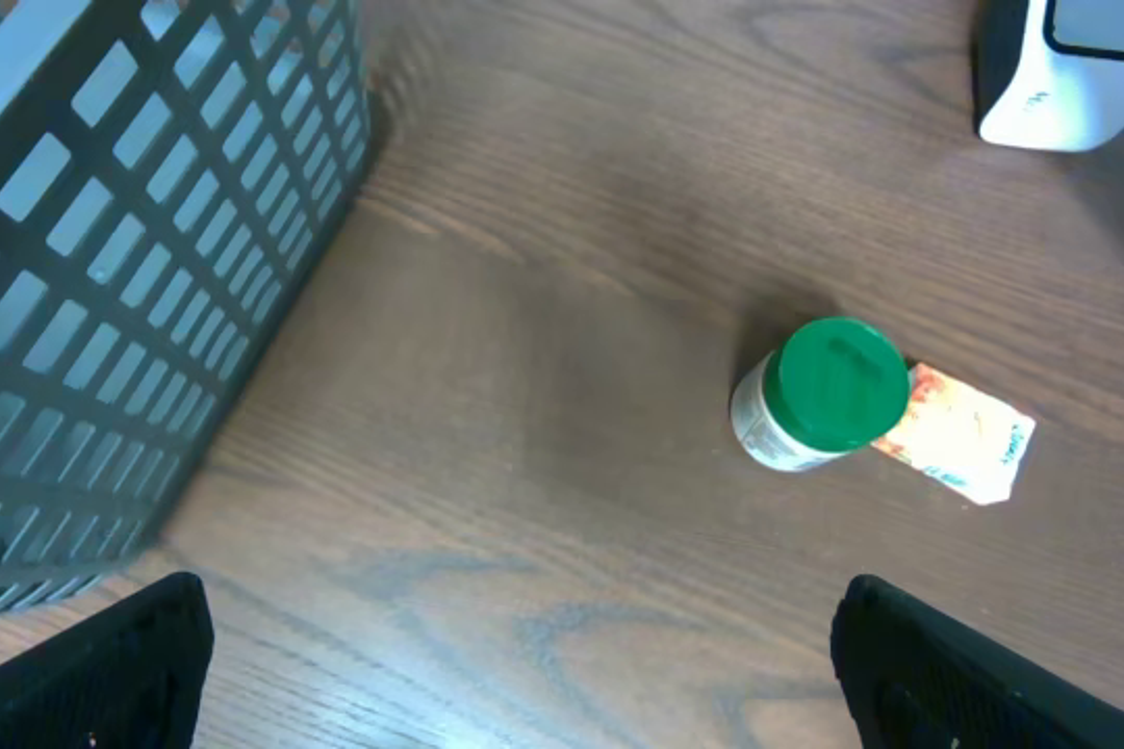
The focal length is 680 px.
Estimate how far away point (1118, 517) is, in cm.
39.8
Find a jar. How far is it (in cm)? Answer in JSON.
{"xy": [819, 402], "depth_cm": 33.0}
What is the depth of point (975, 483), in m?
0.379
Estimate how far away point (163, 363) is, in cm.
29.7
